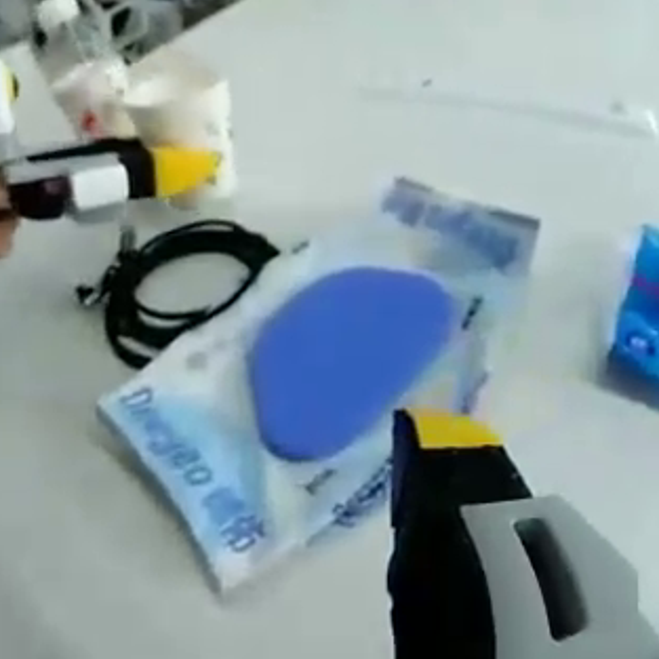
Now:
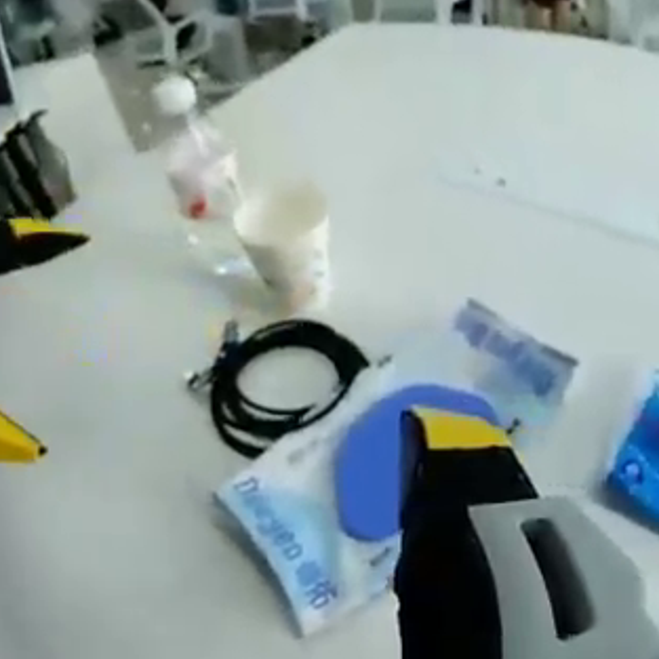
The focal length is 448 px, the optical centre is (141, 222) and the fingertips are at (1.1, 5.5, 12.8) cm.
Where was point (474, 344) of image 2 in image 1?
[410, 222]
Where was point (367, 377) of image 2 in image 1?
[280, 265]
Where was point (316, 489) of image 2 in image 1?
[227, 398]
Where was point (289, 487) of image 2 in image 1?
[190, 396]
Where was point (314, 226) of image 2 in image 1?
[209, 87]
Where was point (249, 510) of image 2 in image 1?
[138, 425]
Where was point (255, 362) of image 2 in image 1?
[155, 272]
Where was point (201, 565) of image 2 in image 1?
[87, 496]
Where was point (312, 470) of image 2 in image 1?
[220, 376]
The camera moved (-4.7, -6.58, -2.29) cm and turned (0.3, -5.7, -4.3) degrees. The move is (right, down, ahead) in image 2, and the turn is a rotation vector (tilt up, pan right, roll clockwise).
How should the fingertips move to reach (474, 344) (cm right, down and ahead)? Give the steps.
Match in image 1: (410, 222)
Lens distortion: too large to triangulate
Depth by eye ≈ 22.0 cm
Right of the camera ≈ 21.3 cm
Down from the camera ≈ 7.8 cm
Offset = (right, down, depth) − fingertips = (21.3, 7.8, 22.0) − (1.1, 5.5, 12.8) = (20.2, 2.3, 9.2) cm
Between the fingers? no
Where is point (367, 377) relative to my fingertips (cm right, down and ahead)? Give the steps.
Match in image 1: (280, 265)
Lens distortion: too large to triangulate
Depth by eye ≈ 23.7 cm
Right of the camera ≈ 13.8 cm
Down from the camera ≈ 9.5 cm
Offset = (right, down, depth) − fingertips = (13.8, 9.5, 23.7) − (1.1, 5.5, 12.8) = (12.7, 4.0, 10.9) cm
Between the fingers? no
